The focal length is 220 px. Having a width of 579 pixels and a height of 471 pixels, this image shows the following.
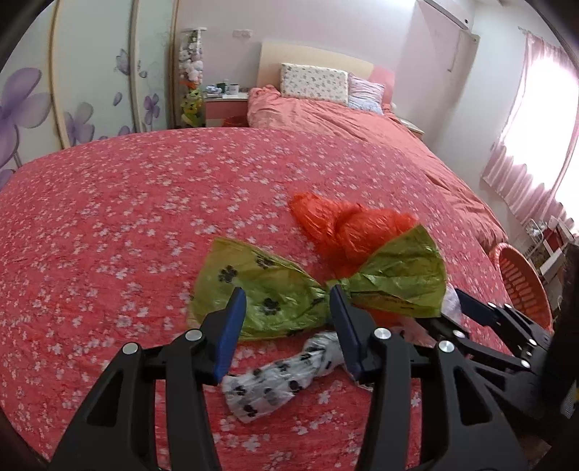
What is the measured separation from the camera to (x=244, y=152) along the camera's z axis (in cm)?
34.8

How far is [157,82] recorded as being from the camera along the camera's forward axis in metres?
1.340

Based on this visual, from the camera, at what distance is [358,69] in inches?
70.57

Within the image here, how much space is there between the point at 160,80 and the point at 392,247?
2.250 metres

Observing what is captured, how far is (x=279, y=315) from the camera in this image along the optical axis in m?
0.163

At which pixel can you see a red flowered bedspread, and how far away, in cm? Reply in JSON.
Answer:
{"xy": [108, 217], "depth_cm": 20.4}

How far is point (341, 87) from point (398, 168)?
1941 mm

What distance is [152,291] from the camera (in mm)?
160

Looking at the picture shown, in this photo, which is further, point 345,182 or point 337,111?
point 337,111

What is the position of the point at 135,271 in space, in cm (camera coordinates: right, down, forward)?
(-14.1, 3.2, 16.9)

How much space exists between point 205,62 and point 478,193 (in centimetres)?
344.5

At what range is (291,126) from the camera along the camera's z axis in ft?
3.989

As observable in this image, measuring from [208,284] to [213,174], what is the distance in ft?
0.591

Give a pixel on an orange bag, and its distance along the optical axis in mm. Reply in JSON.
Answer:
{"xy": [343, 224], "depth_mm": 211}

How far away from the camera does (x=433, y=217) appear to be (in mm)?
313

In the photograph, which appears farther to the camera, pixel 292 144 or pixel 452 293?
pixel 292 144

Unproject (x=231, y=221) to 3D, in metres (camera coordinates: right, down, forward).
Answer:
(-0.061, -0.016, 0.233)

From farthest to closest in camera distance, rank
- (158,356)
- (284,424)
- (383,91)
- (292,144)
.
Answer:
(383,91) > (292,144) > (284,424) > (158,356)

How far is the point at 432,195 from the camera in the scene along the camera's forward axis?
1.208 feet

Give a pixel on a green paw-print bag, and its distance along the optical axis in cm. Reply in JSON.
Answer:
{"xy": [274, 289], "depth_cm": 17.4}

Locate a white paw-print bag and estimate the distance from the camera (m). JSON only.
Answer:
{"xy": [282, 380], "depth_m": 0.122}
